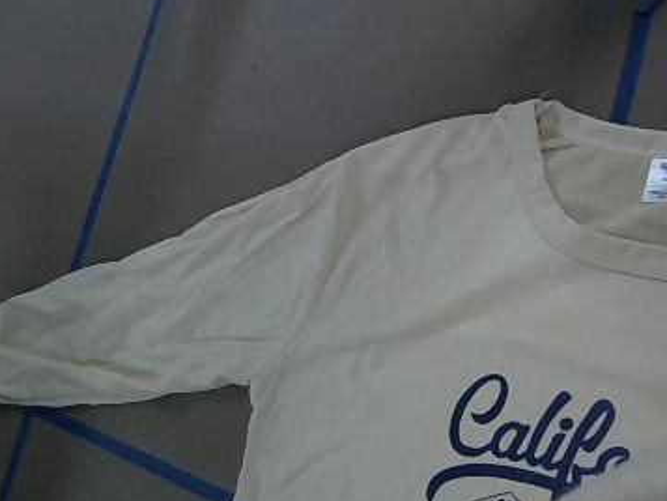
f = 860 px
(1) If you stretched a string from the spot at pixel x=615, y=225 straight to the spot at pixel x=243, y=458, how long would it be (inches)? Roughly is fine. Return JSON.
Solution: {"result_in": 11}
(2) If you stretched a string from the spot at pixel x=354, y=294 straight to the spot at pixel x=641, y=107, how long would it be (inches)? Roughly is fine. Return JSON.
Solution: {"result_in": 8}
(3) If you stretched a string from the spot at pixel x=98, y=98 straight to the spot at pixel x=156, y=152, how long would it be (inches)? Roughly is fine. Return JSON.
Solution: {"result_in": 4}
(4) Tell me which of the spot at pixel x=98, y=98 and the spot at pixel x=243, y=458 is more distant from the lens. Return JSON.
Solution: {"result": "spot at pixel x=98, y=98"}
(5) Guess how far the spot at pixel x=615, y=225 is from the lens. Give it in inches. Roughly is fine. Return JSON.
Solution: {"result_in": 18}
